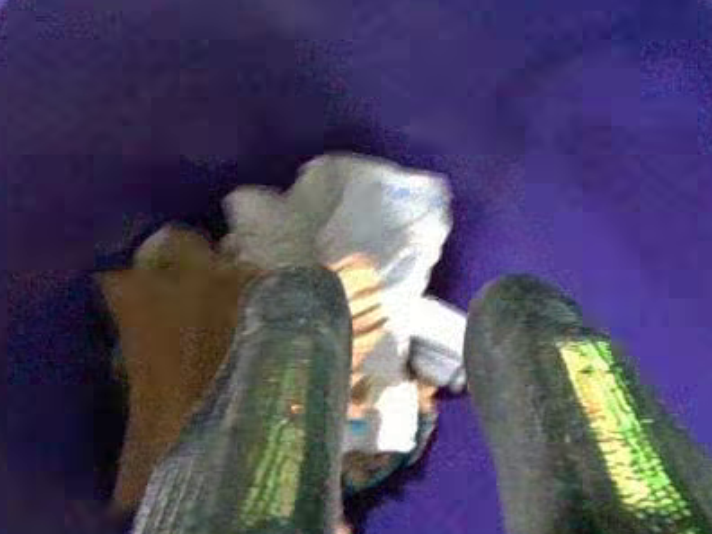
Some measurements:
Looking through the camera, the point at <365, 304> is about 327 millimeters away.
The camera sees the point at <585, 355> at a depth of 74 millimeters.
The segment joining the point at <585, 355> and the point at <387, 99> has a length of 262 millimeters.
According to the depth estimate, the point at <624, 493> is 61 millimeters from the camera.
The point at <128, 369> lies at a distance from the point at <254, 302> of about 253 millimeters.
